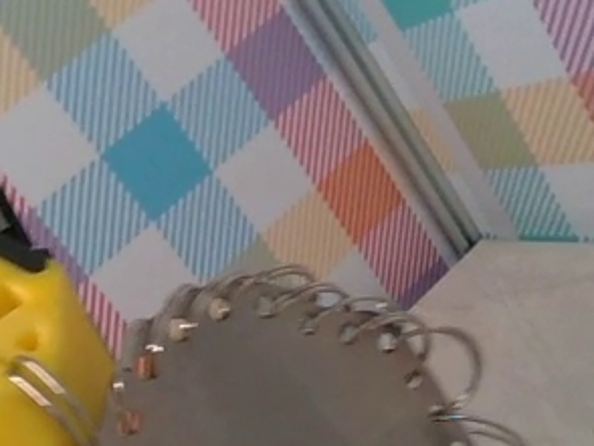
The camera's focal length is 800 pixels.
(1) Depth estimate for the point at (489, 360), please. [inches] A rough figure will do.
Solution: About 29 inches from the camera.
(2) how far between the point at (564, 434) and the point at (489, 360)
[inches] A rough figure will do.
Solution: roughly 6 inches
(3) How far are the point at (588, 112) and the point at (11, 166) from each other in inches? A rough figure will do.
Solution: Somewhere around 21 inches.
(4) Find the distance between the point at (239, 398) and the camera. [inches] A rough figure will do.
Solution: I'd estimate 5 inches.
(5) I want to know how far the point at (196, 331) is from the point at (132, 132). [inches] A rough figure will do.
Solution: approx 28 inches
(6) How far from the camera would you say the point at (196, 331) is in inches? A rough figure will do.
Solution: The camera is 5 inches from the point at (196, 331).
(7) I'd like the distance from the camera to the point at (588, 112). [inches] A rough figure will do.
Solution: Estimated at 29 inches.
